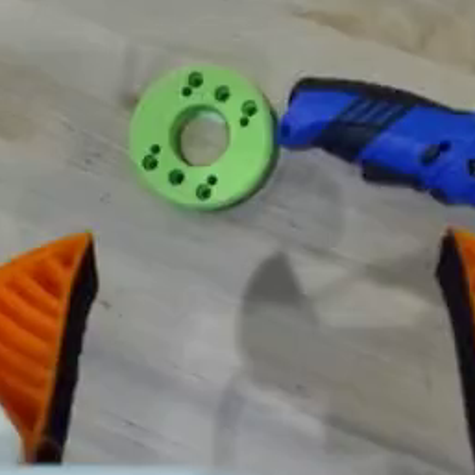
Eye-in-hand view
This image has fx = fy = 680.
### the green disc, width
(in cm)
8.7

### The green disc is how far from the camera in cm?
40.9

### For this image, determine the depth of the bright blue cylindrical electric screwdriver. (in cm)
36.6

